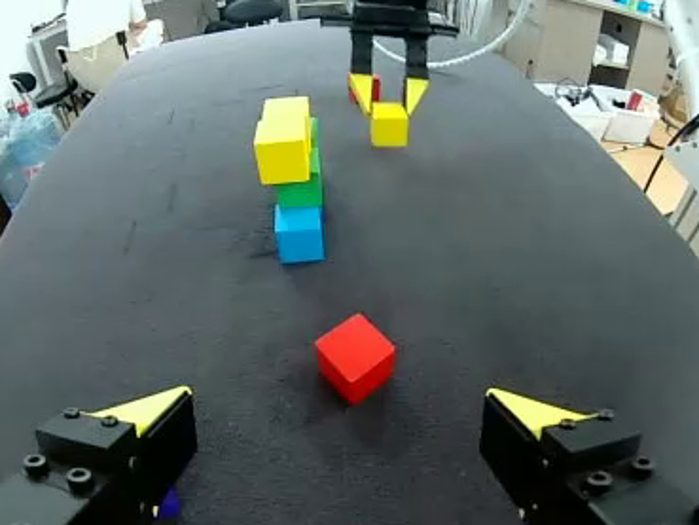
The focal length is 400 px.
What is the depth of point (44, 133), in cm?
153.2
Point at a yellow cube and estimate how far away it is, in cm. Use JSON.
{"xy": [283, 160], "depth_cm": 23.2}
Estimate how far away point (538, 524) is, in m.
0.06
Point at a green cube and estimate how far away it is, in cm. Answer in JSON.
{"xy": [304, 194], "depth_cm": 26.4}
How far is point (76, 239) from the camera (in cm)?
30.5
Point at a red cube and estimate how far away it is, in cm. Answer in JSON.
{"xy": [353, 353], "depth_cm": 19.4}
